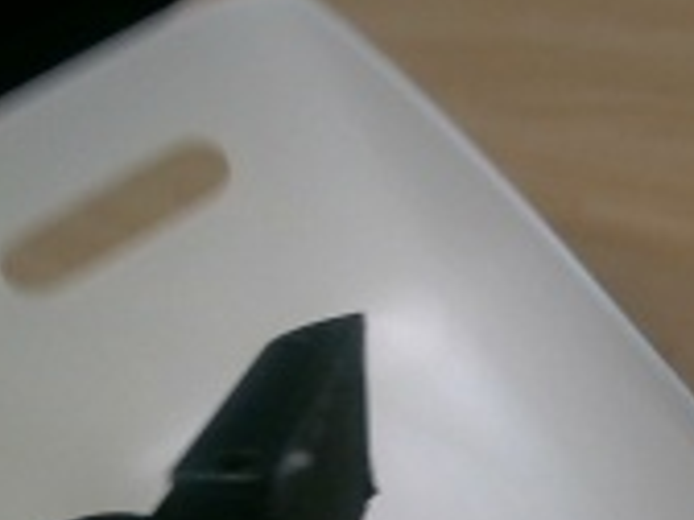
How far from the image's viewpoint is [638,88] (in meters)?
0.42

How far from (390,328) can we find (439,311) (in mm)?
22

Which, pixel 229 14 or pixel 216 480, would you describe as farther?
pixel 229 14

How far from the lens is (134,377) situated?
0.36 metres

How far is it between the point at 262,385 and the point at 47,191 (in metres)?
0.26

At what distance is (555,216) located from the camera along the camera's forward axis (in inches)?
15.13

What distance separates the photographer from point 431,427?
32.3 centimetres

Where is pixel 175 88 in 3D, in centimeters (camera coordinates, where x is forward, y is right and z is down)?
(32.2, -5.5, -5.7)

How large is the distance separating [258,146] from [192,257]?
0.05m

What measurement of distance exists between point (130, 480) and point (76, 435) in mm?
27

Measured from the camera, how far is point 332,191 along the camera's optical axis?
33.5 centimetres

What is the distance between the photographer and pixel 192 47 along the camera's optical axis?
1.043ft

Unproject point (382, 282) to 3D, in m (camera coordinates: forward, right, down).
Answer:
(0.344, 0.014, 0.009)

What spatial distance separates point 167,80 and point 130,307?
0.09 meters

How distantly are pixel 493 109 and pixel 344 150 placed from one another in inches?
6.25

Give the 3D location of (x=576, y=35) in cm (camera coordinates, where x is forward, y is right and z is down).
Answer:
(47.7, 12.3, -12.0)

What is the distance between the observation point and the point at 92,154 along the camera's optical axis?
327mm

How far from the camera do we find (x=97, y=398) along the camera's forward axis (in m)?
0.36

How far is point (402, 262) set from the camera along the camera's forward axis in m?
0.34
